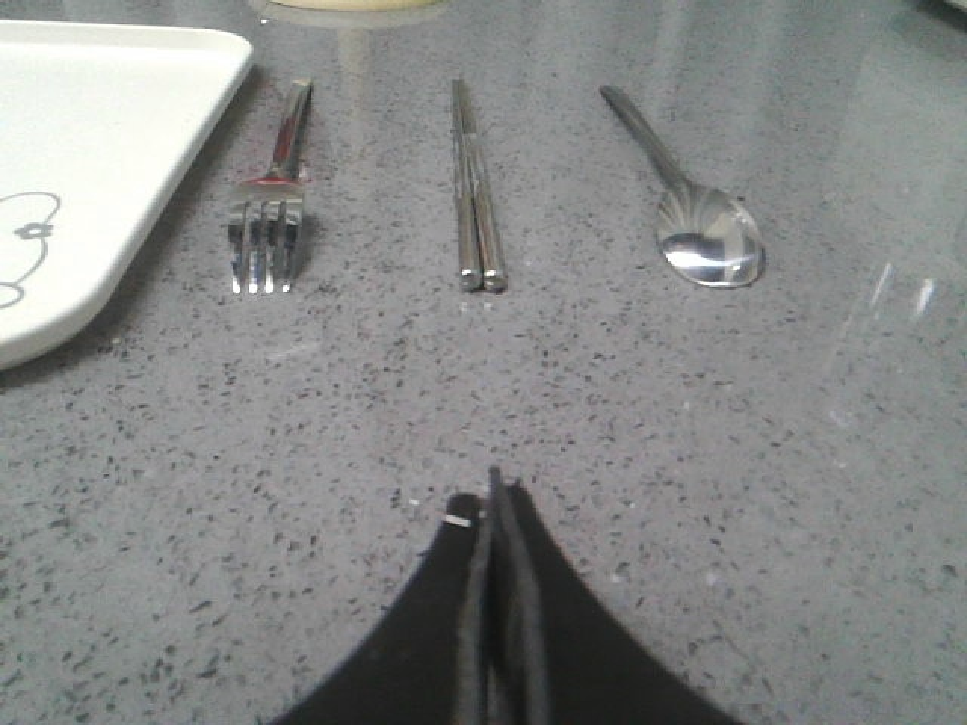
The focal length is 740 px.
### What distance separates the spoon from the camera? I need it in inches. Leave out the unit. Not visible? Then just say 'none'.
10.7

